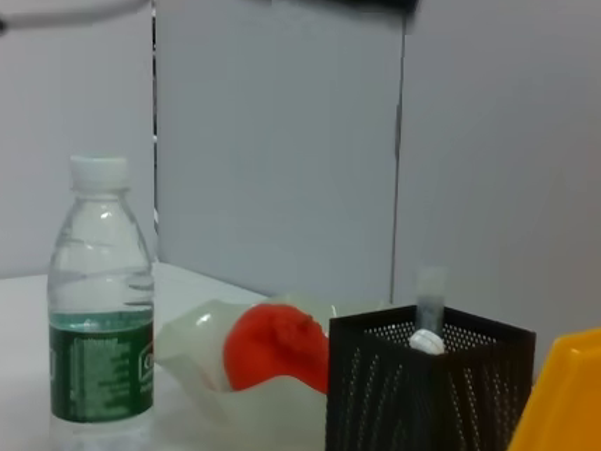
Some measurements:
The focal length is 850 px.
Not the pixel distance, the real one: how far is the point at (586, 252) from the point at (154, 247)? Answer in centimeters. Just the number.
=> 60.3
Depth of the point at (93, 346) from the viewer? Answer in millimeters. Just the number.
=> 479
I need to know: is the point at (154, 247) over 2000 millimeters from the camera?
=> no
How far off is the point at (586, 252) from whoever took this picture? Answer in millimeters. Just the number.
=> 617
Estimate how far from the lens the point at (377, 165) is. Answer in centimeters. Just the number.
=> 78.0
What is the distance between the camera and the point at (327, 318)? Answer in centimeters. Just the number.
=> 66.0
